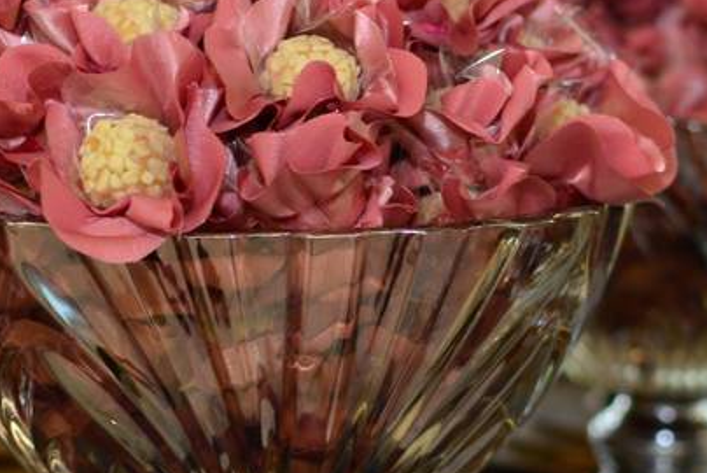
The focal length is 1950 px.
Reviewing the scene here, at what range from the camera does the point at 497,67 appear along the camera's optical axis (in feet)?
2.07

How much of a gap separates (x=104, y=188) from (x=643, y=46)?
1.32 ft

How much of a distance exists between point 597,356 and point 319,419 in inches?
14.6

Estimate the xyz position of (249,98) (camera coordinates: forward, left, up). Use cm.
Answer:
(58, 3, 4)

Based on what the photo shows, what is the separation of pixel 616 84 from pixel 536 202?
0.07m

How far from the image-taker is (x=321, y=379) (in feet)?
1.95

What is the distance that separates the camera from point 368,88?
0.60 metres

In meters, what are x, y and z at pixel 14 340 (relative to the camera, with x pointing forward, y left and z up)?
(0.61, 0.11, -0.03)

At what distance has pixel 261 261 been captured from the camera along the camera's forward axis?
568 millimetres

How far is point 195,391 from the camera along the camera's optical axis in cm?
59

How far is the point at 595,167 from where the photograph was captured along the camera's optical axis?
24.4 inches

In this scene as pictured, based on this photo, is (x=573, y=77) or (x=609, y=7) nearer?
(x=573, y=77)

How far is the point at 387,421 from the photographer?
616 mm

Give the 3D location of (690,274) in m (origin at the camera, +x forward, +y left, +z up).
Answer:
(0.89, -0.15, -0.02)

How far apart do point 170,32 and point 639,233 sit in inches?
13.6

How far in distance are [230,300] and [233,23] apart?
0.08 m

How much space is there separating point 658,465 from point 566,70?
1.23 feet

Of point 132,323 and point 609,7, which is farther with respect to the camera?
point 609,7

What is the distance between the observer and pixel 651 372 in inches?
37.3

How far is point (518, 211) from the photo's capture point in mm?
615

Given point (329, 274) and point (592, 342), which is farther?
point (592, 342)
